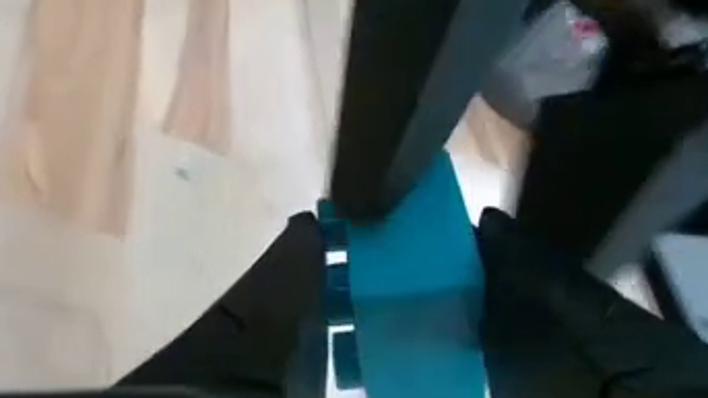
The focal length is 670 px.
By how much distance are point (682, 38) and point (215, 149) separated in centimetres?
17.5

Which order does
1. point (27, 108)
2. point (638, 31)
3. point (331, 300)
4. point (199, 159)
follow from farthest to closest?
point (199, 159)
point (27, 108)
point (638, 31)
point (331, 300)

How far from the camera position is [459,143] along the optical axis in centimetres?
42.1

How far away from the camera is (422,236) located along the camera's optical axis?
3.96 inches

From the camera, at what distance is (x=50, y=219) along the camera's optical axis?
0.649ft

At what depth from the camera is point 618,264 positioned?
12.3 cm

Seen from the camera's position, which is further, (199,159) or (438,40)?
(199,159)

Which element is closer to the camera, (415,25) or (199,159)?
(415,25)

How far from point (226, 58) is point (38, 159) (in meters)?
0.110

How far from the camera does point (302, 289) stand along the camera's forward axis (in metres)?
0.080

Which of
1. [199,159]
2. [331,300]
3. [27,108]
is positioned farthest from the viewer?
[199,159]

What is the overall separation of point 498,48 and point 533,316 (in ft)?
0.142

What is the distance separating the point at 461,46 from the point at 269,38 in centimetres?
24.3

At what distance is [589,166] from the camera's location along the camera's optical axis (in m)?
0.137

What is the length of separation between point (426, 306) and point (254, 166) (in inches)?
7.42

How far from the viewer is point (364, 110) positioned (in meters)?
0.099

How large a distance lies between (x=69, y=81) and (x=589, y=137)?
0.171 m

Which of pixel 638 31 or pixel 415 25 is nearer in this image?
pixel 415 25

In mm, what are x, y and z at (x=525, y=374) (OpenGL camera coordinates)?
(20, -20, -81)

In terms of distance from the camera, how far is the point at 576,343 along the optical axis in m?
0.067

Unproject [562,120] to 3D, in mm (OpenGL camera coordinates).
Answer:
(48, 18, -153)

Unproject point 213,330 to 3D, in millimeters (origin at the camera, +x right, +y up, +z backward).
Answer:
(-14, -13, -70)

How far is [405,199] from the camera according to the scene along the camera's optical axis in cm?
10.7
